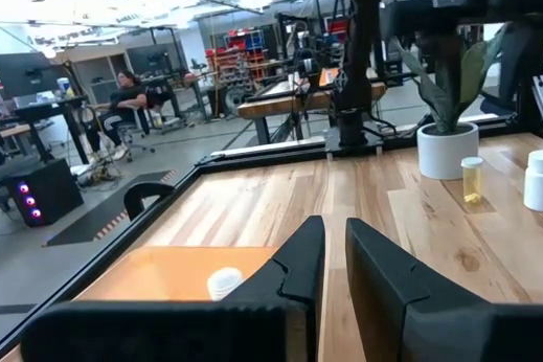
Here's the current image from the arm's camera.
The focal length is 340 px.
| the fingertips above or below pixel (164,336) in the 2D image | above |
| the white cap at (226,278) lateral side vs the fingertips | left |
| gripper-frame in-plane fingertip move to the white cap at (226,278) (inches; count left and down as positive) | (3, 6) |
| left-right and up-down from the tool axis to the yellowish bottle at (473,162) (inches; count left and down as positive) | (-8, 3) |
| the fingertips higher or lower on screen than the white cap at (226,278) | higher |
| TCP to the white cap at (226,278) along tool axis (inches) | 7 |
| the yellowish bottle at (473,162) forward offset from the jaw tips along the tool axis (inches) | 13 |
